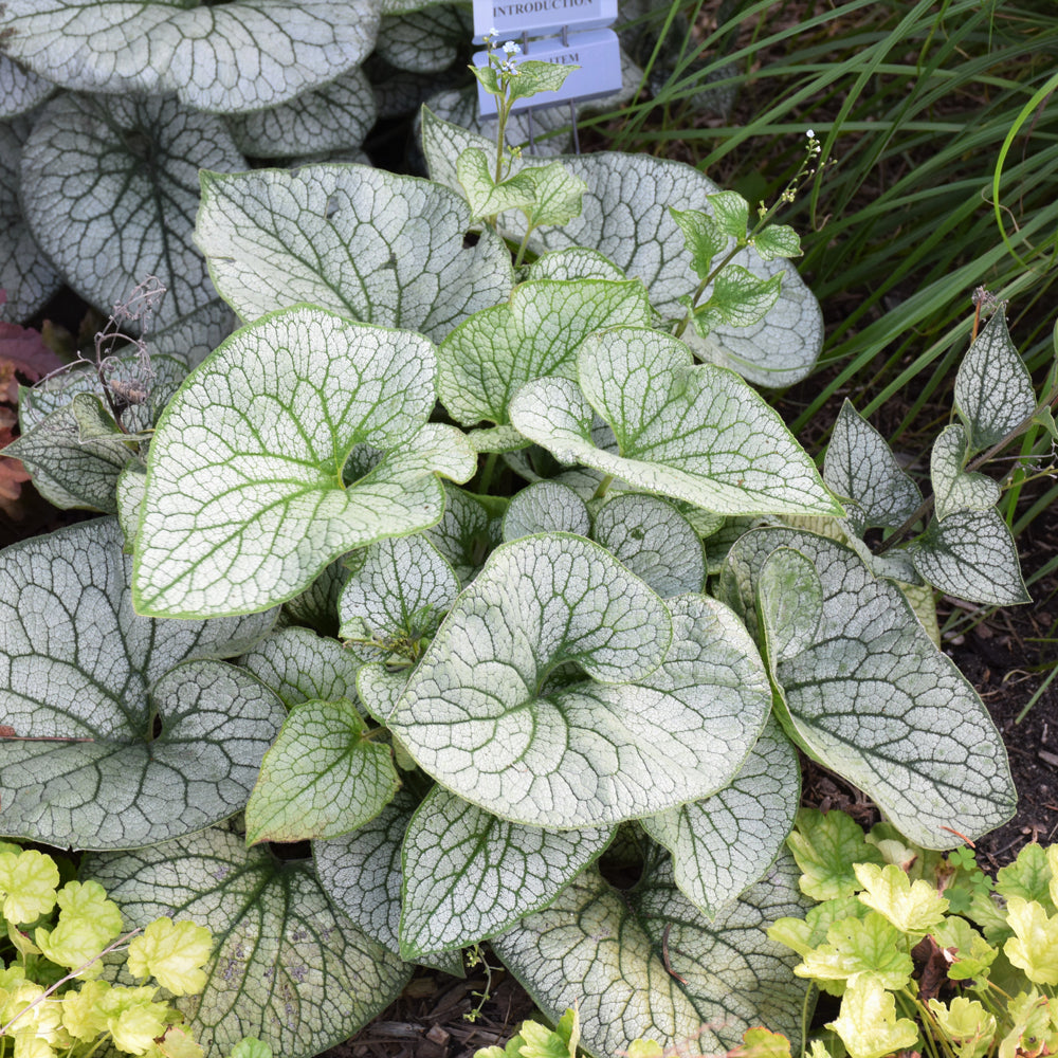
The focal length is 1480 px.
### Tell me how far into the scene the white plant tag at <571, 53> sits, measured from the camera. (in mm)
approx. 836 mm

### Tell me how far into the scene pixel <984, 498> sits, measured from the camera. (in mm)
approx. 725 mm

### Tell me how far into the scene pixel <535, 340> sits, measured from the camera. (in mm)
approx. 715 mm

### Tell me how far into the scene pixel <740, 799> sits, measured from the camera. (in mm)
approx. 695 mm

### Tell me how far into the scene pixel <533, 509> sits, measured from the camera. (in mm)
approx. 700 mm

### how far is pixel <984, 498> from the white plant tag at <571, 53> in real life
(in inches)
approx. 13.4 in

